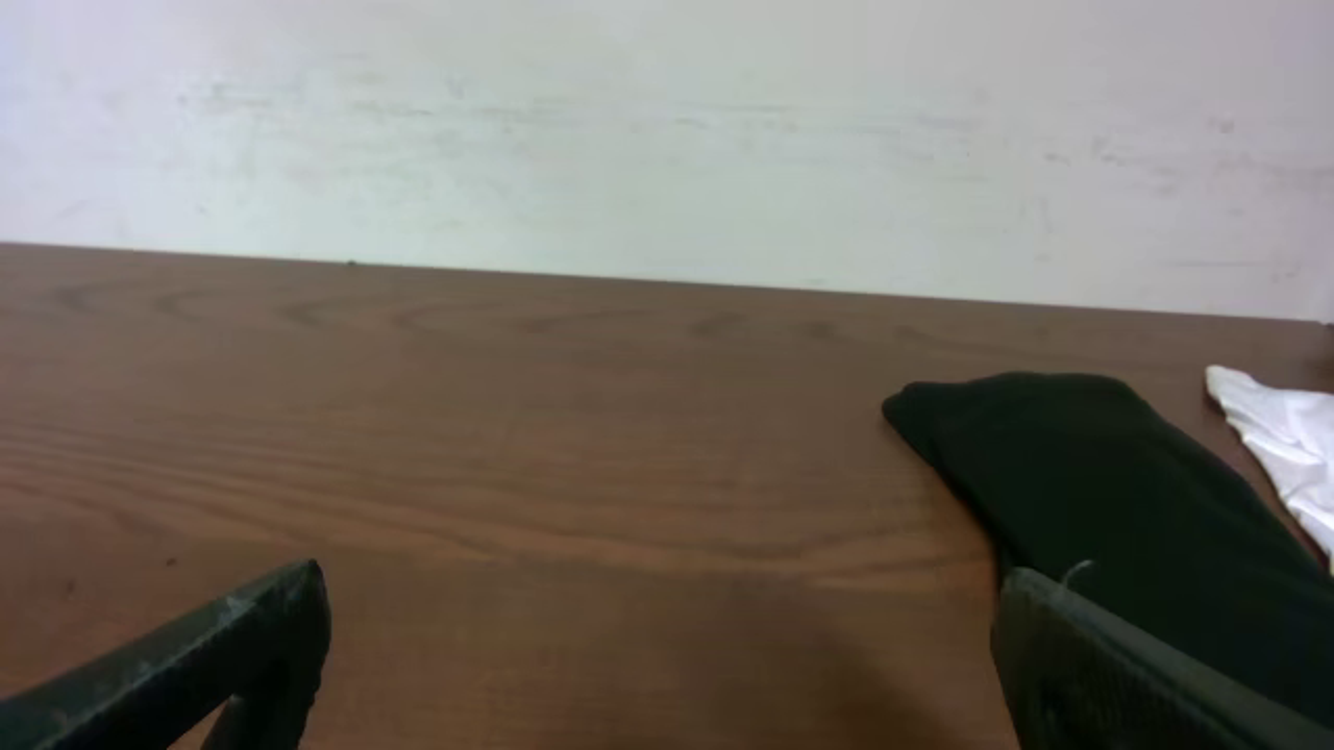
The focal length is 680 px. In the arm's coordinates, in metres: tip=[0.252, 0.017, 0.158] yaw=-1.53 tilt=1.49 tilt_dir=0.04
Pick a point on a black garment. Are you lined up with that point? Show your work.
Black garment: pixel (1087, 482)
Where the gripper would land if lowered straight down: below the picture
Error right in the picture ≈ 0.223 m
Error up in the picture ≈ 0.220 m
Picture right, in the arm's axes = (cos(yaw), sin(yaw)) = (cos(-1.53), sin(-1.53)) = (0.041, -0.999)
Picture up, in the arm's axes = (-sin(yaw), cos(yaw)) = (0.999, 0.041)
Move = error right * picture right + error up * picture up = 0.223 * (0.041, -0.999) + 0.220 * (0.999, 0.041) = (0.229, -0.214) m
New position = tip + move = (0.252, 0.017) + (0.229, -0.214) = (0.481, -0.197) m
Distance to move = sqrt(0.229^2 + (-0.214)^2) = 0.313 m
Lined up (within 0.02 m)? 0.313 >= 0.02, so no
